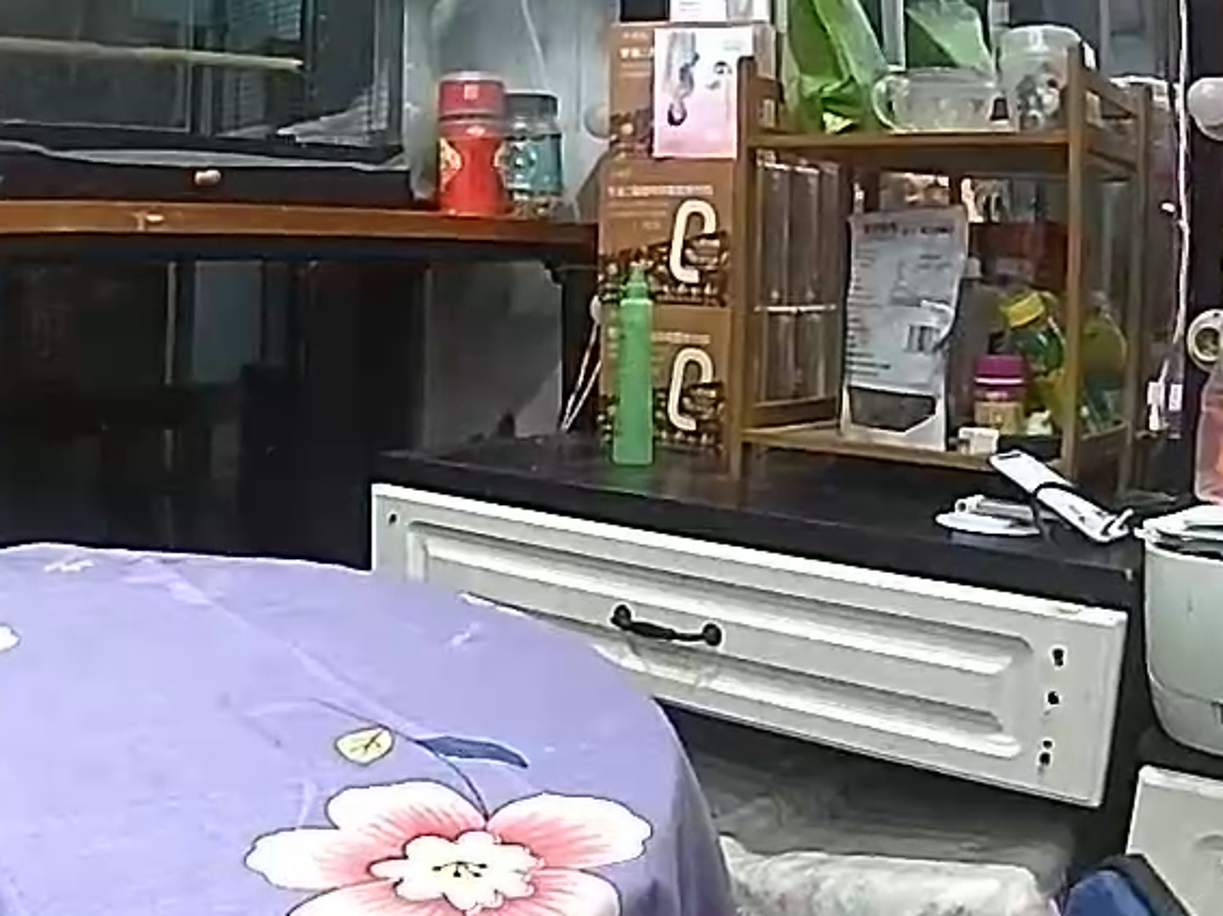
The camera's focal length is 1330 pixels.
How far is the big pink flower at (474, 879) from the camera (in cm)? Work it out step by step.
Actual size ≈ 14.4 cm
Edges: (251, 853), (616, 896)
Size in pixels = √((616 − 251)² + (896 − 853)²) = 368 px
Distance from the camera = focal length × actual size ÷ size in pixels = 1330 × 14.4 ÷ 368 = 52.0 cm
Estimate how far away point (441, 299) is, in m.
1.90
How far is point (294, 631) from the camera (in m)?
0.82
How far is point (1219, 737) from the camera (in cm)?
82.8
